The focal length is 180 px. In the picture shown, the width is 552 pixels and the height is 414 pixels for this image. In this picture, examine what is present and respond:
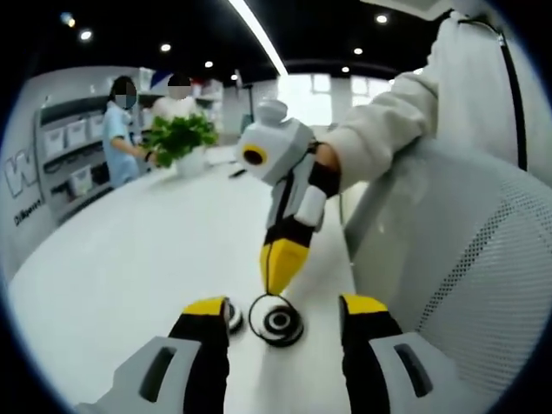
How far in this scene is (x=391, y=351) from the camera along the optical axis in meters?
0.041

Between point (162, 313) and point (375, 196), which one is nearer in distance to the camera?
point (162, 313)

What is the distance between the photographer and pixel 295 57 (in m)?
3.376

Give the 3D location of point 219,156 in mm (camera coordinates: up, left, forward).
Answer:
(348, 386, 1189)

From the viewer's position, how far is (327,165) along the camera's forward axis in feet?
0.621

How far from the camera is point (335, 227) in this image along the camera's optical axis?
319 mm

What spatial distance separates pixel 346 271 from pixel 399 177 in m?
0.159

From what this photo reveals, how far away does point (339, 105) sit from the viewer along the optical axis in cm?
427.8

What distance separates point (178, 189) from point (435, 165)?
72.0 centimetres

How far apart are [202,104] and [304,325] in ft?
14.261

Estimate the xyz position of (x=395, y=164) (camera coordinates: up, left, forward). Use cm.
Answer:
(6.8, -18.9, 24.3)

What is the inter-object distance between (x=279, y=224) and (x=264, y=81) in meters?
5.477

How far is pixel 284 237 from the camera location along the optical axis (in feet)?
0.486

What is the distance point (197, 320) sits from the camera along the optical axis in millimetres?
73

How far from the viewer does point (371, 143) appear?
8.11 inches

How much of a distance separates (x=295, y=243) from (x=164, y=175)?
1042 millimetres

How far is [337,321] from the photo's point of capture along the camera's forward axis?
15.6 cm

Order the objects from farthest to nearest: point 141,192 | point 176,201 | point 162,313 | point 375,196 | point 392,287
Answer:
point 141,192
point 176,201
point 375,196
point 392,287
point 162,313

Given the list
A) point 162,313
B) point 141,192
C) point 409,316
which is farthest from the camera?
point 141,192

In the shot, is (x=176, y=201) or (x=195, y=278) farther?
(x=176, y=201)

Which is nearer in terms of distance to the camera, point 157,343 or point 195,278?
point 157,343

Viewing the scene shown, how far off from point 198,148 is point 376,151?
76.0 cm

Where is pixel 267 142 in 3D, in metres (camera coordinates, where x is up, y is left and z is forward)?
(0.063, 0.009, 0.173)
